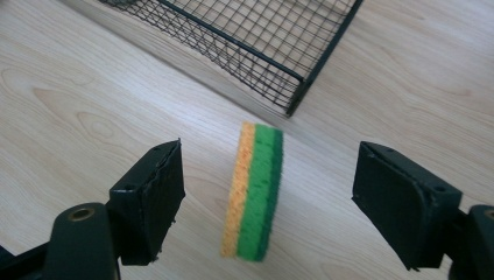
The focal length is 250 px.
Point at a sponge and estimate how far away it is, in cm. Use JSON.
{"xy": [260, 153], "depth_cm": 16.1}
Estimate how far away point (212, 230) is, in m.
0.229
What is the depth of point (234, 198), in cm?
15.3
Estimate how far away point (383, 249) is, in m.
0.224
